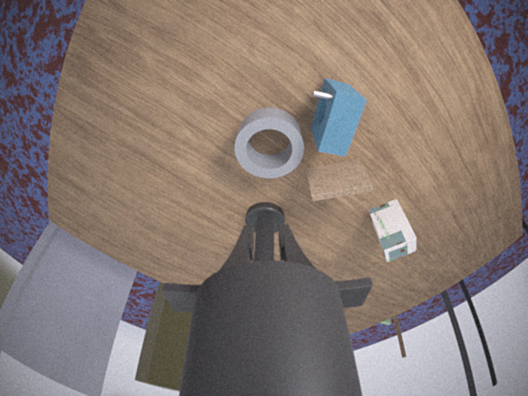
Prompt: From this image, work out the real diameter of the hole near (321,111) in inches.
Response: 1.6

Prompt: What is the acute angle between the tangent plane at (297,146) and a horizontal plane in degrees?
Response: 1

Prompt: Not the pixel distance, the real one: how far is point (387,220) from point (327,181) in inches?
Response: 7.5

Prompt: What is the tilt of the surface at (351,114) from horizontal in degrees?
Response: 0

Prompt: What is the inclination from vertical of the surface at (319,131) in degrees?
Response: 1

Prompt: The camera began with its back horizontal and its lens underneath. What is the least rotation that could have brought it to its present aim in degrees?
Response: 41

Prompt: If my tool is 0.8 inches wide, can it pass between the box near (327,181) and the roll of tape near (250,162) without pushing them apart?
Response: Yes.

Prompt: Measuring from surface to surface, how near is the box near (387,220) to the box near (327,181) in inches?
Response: 5.3

